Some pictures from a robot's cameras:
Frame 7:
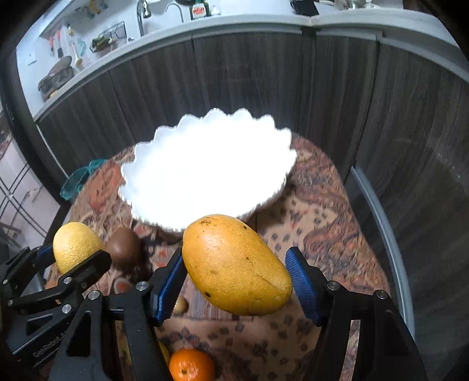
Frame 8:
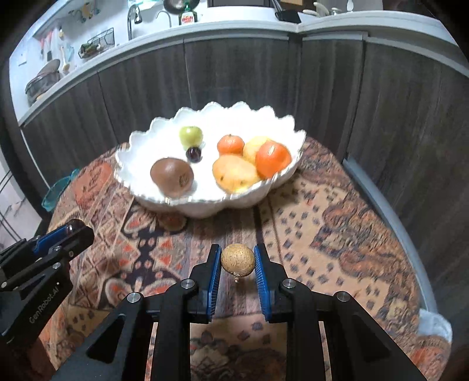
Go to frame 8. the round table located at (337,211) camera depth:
21 centimeters
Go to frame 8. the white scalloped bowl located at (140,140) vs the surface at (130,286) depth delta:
12 centimeters
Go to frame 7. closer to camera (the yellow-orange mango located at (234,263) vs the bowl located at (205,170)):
the yellow-orange mango
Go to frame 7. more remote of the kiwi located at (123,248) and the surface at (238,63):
the surface at (238,63)
